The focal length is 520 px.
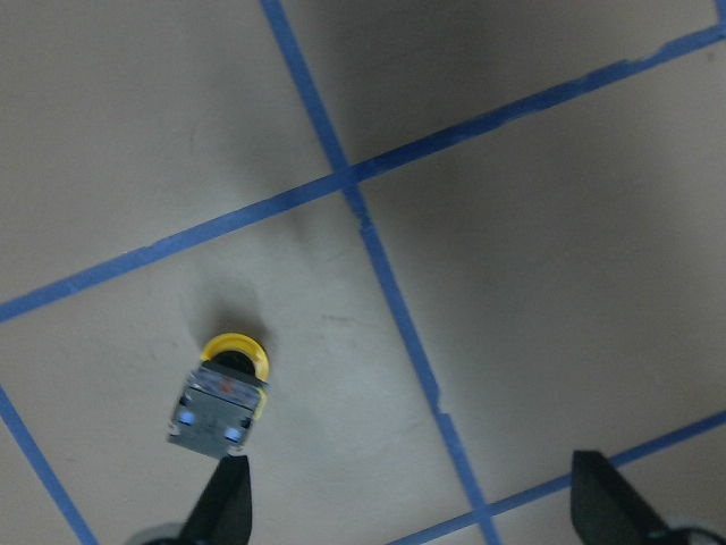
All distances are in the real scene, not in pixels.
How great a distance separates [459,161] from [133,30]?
0.567 ft

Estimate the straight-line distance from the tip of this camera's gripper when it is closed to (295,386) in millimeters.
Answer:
141

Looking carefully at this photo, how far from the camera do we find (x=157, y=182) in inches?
10.47

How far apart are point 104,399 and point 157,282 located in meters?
0.07

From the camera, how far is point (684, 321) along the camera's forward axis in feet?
0.98

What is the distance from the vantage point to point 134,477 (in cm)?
29.6

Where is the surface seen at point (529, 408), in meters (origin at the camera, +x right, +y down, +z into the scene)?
(0.093, 0.079, 0.304)

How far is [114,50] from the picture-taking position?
25.3 cm

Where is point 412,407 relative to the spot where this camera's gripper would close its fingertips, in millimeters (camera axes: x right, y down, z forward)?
(13, 18, 138)

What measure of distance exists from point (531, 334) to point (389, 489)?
123mm

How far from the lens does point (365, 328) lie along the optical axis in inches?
11.34

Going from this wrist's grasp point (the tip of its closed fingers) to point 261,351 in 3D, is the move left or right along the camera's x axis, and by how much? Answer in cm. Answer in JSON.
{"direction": "left", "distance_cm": 7.0}

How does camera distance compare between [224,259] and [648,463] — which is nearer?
[224,259]

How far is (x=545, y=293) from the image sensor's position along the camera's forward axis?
0.955ft

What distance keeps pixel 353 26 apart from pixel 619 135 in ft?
0.49

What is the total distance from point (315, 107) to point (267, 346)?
129 mm

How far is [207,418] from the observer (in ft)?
0.92

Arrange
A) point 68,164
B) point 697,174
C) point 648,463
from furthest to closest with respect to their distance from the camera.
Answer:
point 648,463 → point 697,174 → point 68,164

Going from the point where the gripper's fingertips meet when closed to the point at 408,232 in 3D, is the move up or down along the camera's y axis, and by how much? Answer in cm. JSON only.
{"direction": "up", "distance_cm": 8.0}

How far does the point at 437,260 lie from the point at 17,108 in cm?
22.3

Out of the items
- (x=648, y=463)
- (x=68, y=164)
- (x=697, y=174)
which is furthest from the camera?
(x=648, y=463)

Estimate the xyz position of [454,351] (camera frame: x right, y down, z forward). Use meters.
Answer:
(0.048, 0.045, 0.294)

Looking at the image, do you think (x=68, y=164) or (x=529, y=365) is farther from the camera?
(x=529, y=365)

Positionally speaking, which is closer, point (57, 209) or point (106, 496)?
point (57, 209)

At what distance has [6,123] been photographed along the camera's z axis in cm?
25.6

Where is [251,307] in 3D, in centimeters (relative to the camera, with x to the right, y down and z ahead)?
(-6.3, 1.9, 28.1)

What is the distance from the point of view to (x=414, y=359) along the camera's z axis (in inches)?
11.56
